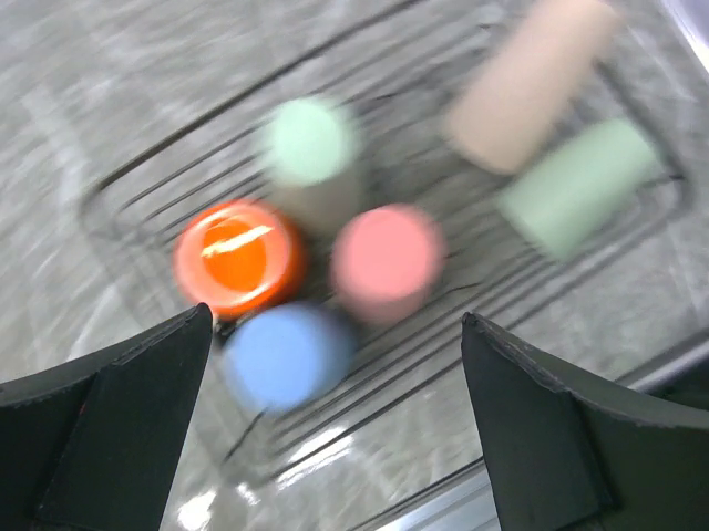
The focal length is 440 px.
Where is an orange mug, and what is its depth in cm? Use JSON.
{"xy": [238, 258], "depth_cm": 31.8}
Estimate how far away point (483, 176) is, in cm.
44.1
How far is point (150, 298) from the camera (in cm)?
42.2
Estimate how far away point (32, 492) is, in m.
0.07
